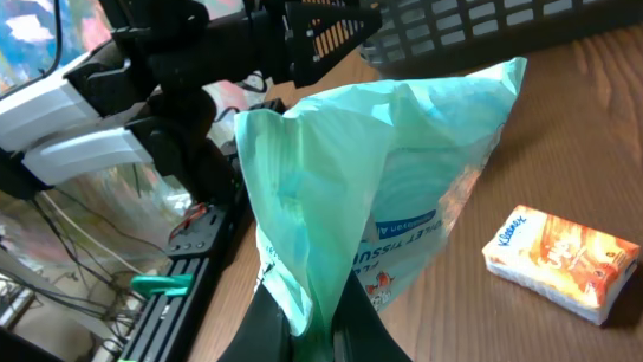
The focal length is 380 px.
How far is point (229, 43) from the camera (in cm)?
33.6
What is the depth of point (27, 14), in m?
1.120
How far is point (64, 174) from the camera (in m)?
0.472
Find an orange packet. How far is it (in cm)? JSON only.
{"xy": [570, 262], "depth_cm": 24.0}
